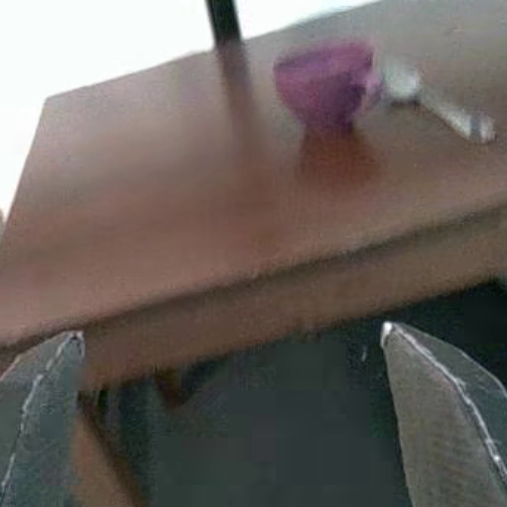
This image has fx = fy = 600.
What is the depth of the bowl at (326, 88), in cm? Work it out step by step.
Physical span ≈ 9.0 cm
Edge pixels: (282, 99), (379, 75)
Span in the image = √((379 - 282)² + (99 - 75)²) = 100 px
Distance = focal length · physical span / span in the image = 600 · 9.0 / 100 = 54.0 cm
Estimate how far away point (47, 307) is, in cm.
45.8
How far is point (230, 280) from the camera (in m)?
0.429
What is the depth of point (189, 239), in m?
0.486
